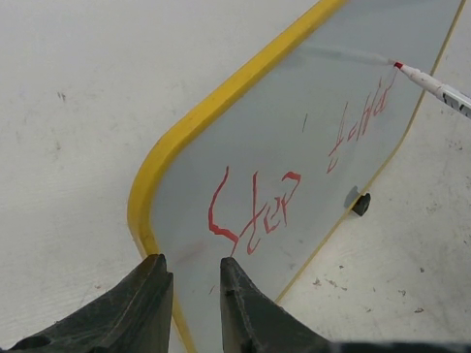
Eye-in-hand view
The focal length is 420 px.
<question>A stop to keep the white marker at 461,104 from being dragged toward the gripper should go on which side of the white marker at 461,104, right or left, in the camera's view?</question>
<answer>left</answer>
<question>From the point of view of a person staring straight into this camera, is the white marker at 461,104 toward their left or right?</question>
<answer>left</answer>
